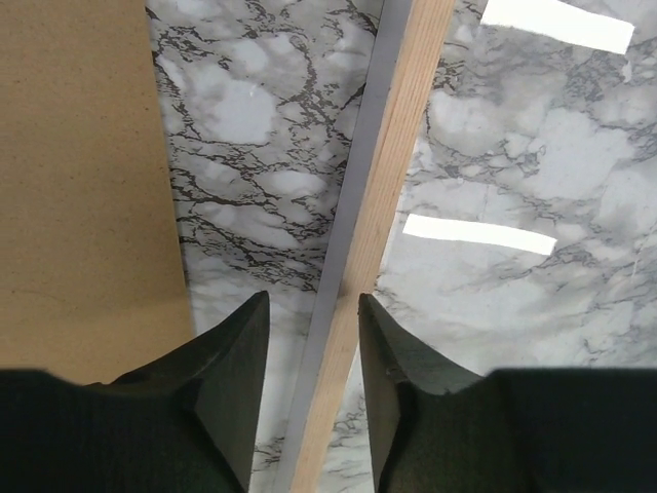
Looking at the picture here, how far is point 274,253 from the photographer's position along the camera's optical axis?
0.535 feet

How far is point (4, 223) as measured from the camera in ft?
0.417

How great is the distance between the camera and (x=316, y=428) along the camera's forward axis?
19.6 centimetres

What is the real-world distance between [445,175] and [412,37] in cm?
6.1

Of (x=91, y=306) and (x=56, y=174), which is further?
(x=91, y=306)

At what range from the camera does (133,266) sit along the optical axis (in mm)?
145

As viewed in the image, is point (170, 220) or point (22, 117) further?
point (170, 220)

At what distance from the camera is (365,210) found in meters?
0.150

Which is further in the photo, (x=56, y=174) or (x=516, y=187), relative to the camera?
(x=516, y=187)

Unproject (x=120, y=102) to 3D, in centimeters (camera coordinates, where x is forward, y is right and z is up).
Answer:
(12.2, -6.5, 4.6)

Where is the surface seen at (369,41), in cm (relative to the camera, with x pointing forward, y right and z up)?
(13.9, 1.3, 7.3)

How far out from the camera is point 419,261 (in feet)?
0.618

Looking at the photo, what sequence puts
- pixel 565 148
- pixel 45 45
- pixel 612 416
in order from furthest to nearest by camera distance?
pixel 565 148 > pixel 45 45 > pixel 612 416

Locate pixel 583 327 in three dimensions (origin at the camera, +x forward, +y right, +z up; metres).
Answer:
(0.254, 0.161, -0.048)

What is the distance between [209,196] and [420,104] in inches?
3.20

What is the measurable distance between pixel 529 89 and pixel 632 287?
0.165 metres

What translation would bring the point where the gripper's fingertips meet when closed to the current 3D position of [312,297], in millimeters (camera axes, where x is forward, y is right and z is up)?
(30, -2, -2)

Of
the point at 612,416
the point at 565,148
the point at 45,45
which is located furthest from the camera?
the point at 565,148

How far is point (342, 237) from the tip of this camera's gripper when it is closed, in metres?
0.029

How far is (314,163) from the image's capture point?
152mm

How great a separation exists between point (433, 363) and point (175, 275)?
10.6 cm

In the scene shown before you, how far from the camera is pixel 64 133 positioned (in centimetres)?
12.1

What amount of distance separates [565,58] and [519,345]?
0.158 meters

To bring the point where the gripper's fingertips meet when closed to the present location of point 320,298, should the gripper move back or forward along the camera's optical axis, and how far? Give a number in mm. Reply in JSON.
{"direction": "forward", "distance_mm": 27}

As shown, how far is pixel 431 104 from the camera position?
0.513 feet

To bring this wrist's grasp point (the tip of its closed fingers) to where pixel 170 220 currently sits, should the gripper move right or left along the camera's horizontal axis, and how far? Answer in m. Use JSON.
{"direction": "left", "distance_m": 0.050}

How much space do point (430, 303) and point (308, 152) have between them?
3.97 inches
